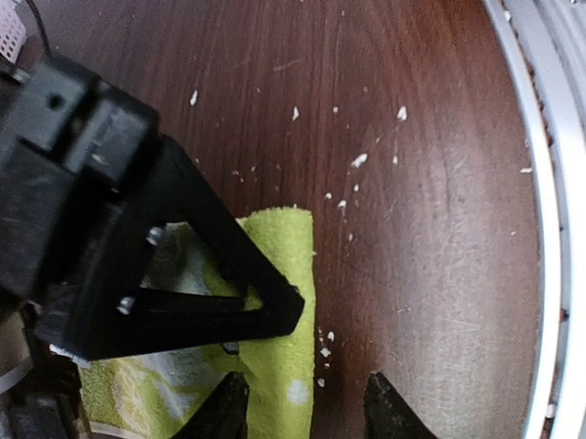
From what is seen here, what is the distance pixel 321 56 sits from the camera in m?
0.150

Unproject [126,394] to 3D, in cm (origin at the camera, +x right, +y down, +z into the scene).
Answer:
(-9.3, 8.8, 13.0)

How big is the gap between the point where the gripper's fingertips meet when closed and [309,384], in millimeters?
28

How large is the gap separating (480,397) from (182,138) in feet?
0.669

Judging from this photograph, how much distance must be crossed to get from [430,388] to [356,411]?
0.117ft

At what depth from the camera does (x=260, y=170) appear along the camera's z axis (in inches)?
5.81

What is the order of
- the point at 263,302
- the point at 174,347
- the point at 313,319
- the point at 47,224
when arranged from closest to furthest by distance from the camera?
the point at 47,224, the point at 174,347, the point at 263,302, the point at 313,319

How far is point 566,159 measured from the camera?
0.117m

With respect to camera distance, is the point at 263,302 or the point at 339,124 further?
the point at 339,124

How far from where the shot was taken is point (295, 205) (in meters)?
0.142

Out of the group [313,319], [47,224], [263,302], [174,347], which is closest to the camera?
[47,224]

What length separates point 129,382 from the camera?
131 millimetres

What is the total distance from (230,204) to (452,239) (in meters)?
0.106

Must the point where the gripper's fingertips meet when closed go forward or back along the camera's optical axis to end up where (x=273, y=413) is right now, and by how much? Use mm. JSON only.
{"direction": "forward", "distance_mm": 23}

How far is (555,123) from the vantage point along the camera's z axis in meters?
0.120

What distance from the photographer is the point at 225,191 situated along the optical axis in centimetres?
15.0

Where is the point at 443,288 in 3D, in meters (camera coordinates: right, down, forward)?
(0.063, 0.026, 0.124)

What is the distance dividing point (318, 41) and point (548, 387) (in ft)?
0.726

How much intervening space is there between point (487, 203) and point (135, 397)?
0.653 feet

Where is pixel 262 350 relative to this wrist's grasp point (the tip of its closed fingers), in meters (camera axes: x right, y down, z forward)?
(-0.017, -0.003, 0.026)

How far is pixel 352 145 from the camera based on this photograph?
140 millimetres

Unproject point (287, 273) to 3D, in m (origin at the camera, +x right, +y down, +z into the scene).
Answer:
(-0.005, 0.017, 0.118)

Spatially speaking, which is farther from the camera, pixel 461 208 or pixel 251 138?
pixel 251 138

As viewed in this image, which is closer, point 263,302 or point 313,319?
point 263,302

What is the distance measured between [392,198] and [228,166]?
82 millimetres

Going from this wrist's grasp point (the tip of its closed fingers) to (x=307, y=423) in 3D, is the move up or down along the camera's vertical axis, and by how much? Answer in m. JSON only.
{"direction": "down", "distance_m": 0.034}

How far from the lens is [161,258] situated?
0.133m
